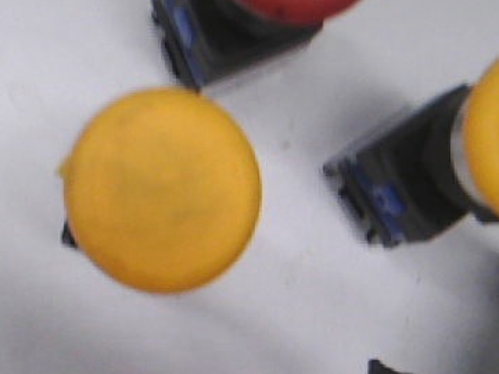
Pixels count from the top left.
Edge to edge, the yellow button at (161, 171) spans 3.8 centimetres.
